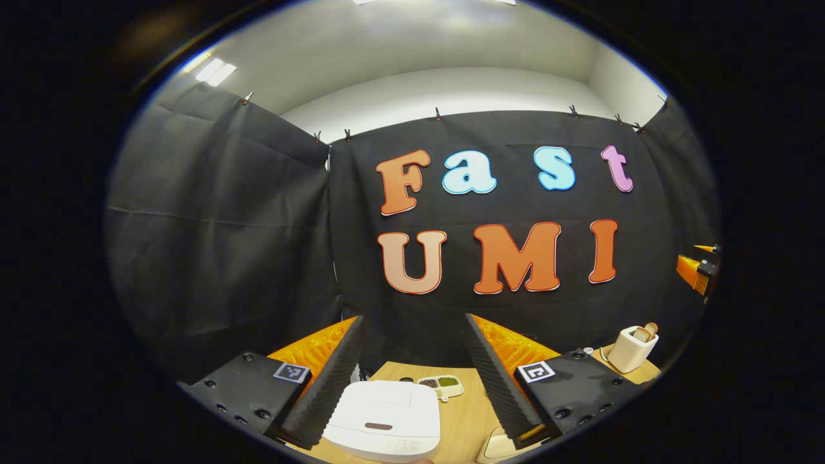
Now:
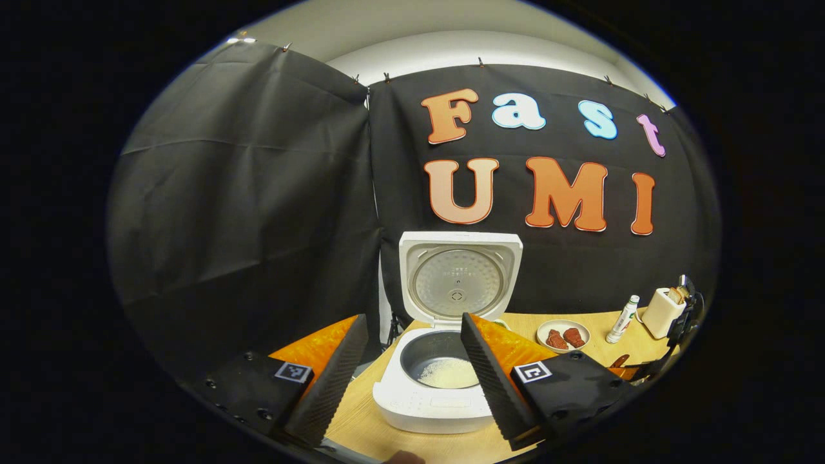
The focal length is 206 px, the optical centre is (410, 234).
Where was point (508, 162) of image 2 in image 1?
[457, 232]
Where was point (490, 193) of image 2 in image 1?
[439, 264]
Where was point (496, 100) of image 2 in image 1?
[448, 162]
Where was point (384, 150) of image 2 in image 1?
[341, 218]
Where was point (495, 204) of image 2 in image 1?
[445, 275]
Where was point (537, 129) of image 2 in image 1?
[487, 193]
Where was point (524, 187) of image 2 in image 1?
[473, 257]
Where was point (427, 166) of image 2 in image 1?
[380, 238]
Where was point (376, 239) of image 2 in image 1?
[336, 305]
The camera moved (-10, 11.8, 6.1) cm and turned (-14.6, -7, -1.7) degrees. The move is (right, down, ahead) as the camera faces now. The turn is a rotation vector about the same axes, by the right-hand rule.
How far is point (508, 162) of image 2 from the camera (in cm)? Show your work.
Same point in image 1: (457, 232)
Lens distortion: too large to triangulate
Estimated depth ≈ 71.5 cm
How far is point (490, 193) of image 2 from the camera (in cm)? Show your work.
Same point in image 1: (439, 264)
Lens distortion: too large to triangulate
Estimated depth ≈ 77.8 cm
